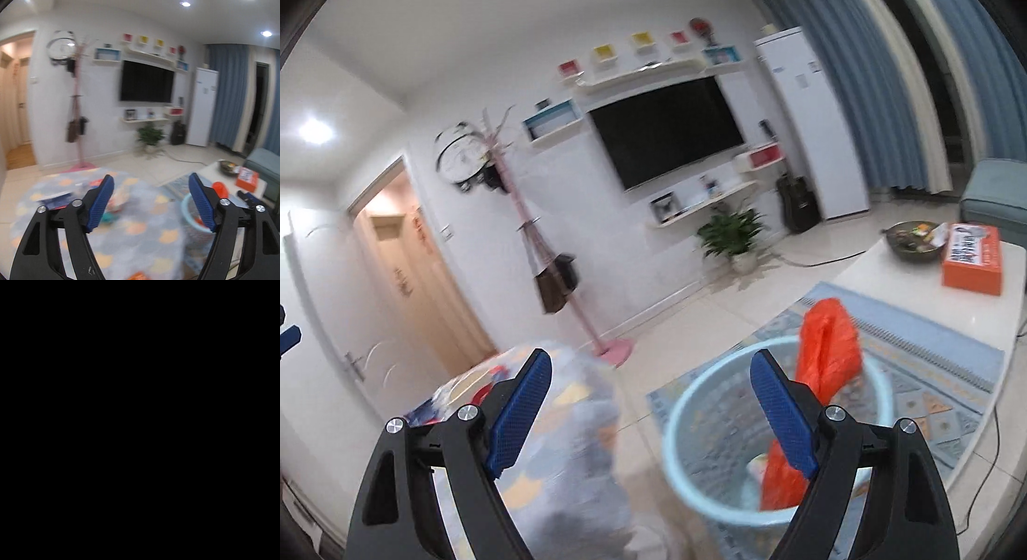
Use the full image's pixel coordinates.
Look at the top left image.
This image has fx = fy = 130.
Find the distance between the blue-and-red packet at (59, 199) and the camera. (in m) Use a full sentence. The blue-and-red packet at (59, 199) is at a depth of 0.321 m.
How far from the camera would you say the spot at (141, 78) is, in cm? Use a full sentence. The range from the camera to the spot at (141, 78) is 189.7 cm.
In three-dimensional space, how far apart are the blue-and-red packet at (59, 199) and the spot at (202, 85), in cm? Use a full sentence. The real-world distance between the blue-and-red packet at (59, 199) and the spot at (202, 85) is approximately 274.8 cm.
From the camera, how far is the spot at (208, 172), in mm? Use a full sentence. The distance from the camera to the spot at (208, 172) is 1131 mm.
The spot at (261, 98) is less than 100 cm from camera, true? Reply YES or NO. NO.
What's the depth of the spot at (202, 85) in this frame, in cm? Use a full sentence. The spot at (202, 85) sits 226.8 cm from the camera.
